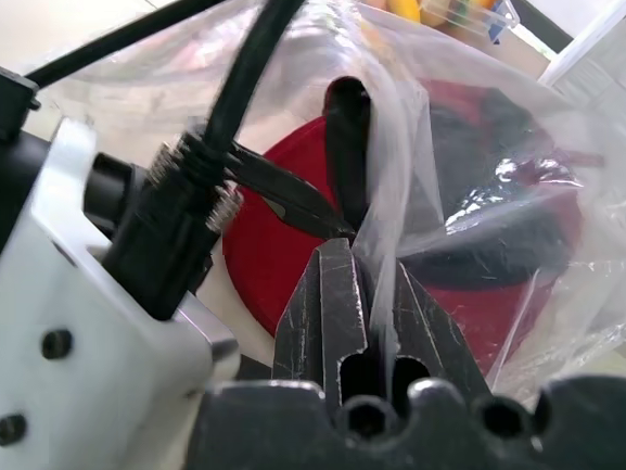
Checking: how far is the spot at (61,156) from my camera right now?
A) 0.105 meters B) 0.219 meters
A
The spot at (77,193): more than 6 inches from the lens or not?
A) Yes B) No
B
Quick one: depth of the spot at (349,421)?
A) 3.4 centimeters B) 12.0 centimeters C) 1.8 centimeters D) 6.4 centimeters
D
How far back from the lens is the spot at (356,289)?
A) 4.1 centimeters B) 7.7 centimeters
B
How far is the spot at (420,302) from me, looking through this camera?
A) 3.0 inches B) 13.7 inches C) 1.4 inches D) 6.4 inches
A
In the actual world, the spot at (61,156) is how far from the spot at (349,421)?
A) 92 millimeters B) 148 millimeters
A
